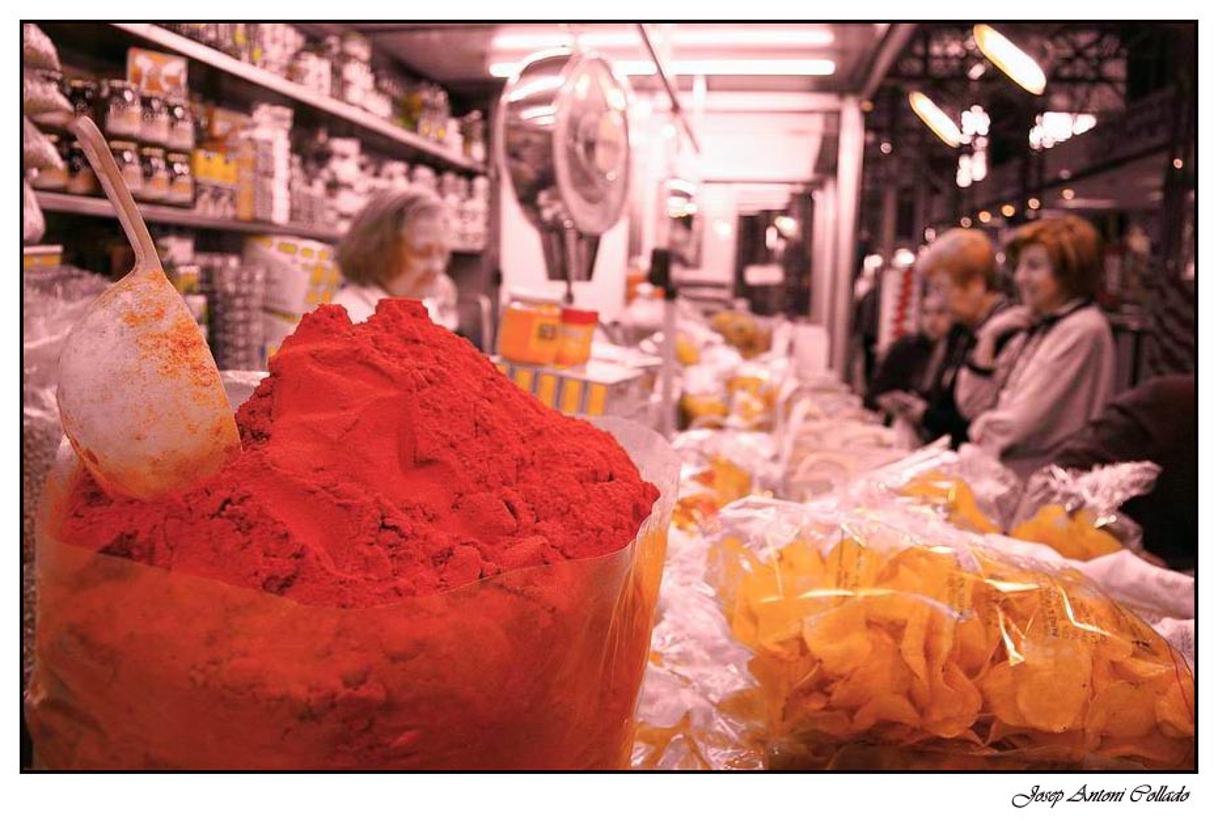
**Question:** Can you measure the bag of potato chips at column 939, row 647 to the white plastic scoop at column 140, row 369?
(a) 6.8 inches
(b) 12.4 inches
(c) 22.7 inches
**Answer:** (c)

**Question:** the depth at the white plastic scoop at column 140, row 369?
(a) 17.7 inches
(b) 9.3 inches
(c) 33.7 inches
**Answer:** (c)

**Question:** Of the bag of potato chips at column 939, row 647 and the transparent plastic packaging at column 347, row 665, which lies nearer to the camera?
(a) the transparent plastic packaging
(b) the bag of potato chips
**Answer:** (a)

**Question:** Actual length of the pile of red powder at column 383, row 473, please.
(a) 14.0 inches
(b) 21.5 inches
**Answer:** (a)

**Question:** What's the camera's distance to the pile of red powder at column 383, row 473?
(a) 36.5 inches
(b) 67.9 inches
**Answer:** (a)

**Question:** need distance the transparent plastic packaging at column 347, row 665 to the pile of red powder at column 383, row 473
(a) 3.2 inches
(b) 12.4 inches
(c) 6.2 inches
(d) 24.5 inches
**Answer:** (c)

